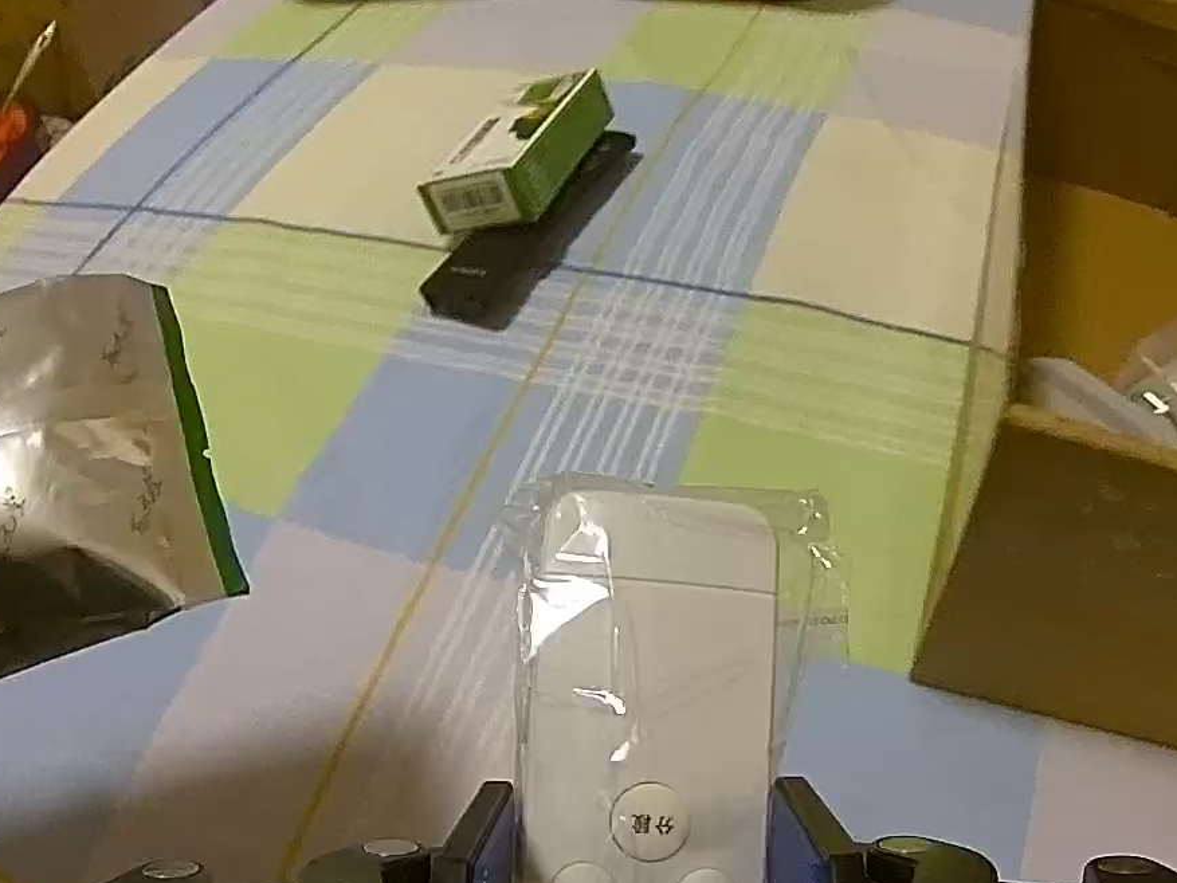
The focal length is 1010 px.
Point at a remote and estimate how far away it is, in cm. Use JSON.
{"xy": [650, 605], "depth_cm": 13.4}
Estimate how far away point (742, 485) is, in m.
0.374
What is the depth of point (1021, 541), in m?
0.252
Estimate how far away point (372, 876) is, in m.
0.089
